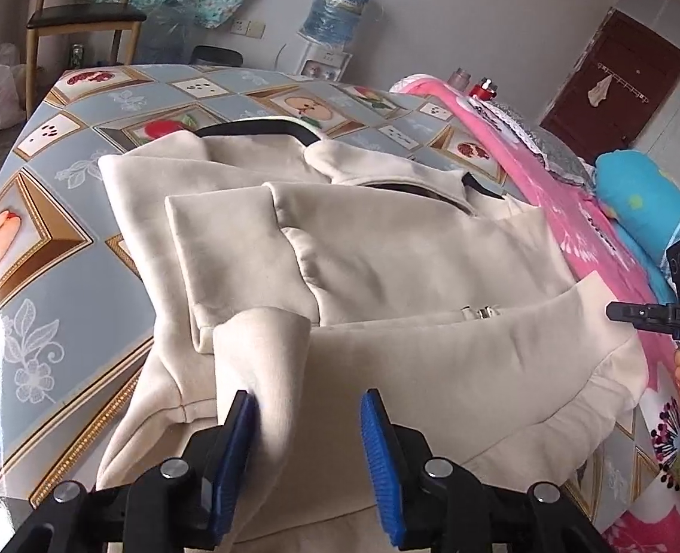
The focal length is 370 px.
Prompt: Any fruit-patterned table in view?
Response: yes

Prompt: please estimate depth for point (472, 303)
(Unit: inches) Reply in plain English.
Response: Point (472, 303) lies at roughly 11.0 in from the camera.

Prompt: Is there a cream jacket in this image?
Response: yes

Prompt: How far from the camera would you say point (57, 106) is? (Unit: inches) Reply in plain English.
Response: The camera sees point (57, 106) at a depth of 10.9 in.

